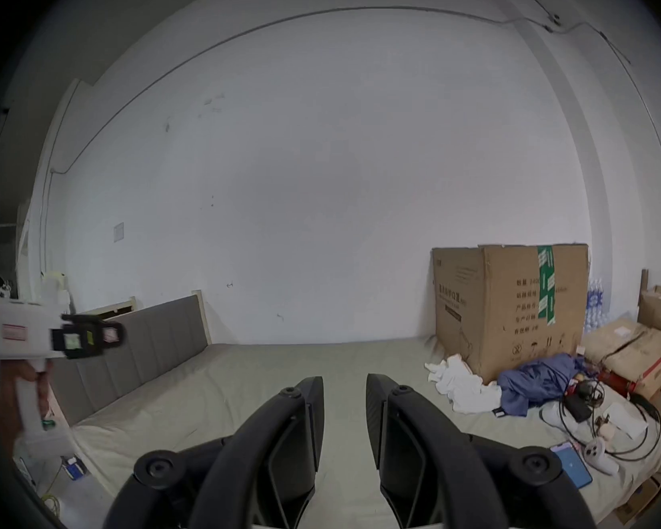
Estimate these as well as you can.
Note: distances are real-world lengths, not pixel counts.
> What is the distance between the spot at pixel 380,96 and the spot at pixel 327,351, measured point to point? Roughly is fine. Tell me briefly.
Around 1567 mm.
> Tell me if the spot at pixel 315,276 is beyond 1700 mm from the camera. Write 1 for yes and 0 for no.
0
> distance from the spot at pixel 315,276 to the spot at pixel 387,413? Roughly is fine. Tell me briefly.
Somewhere around 1233 mm.
